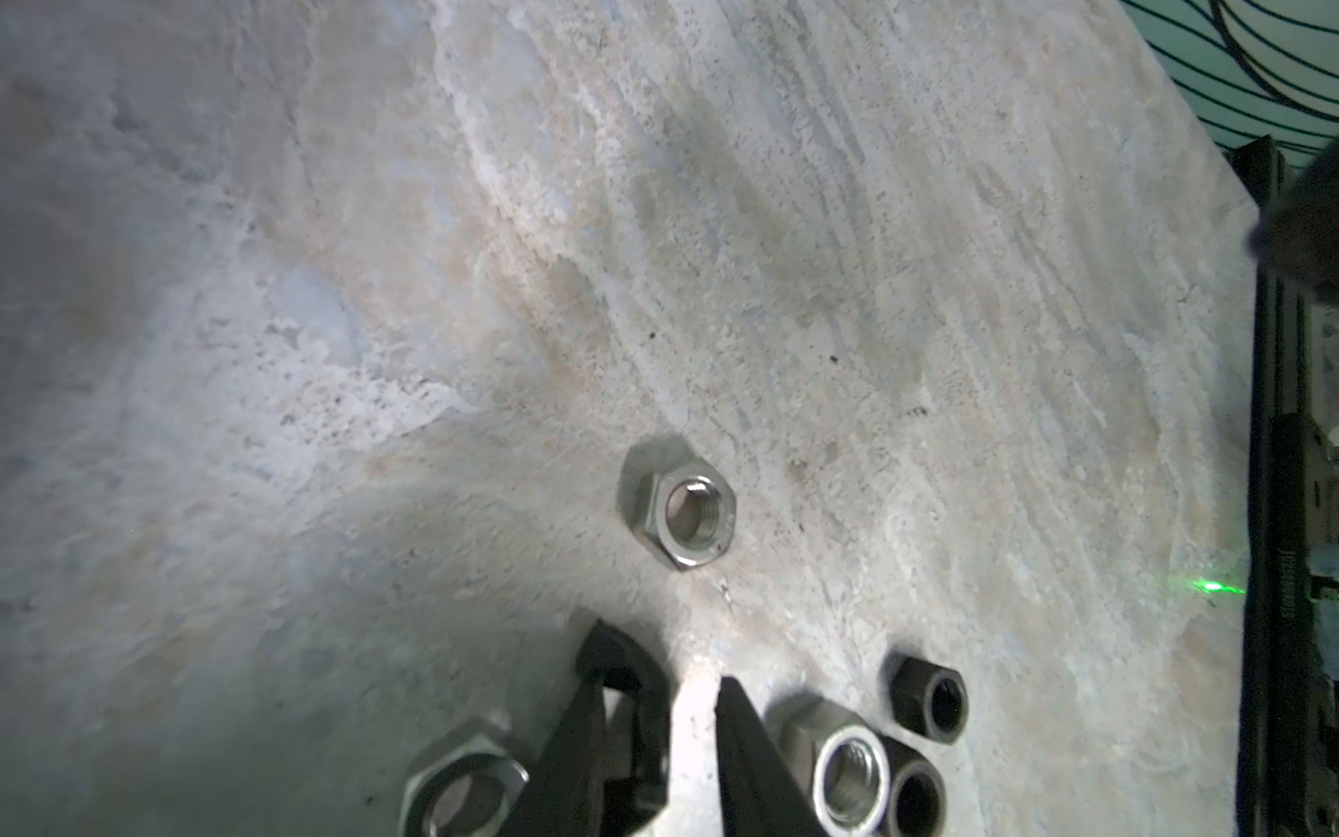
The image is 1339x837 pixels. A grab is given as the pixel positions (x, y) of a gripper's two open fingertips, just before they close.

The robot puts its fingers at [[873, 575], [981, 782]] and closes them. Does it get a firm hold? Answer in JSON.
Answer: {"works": true}

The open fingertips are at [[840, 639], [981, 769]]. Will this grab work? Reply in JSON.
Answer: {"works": true}

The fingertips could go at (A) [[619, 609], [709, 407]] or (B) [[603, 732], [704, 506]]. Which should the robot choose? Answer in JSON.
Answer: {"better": "A", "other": "finger_hits_object"}

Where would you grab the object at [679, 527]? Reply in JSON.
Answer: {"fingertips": [[677, 407], [679, 620]]}

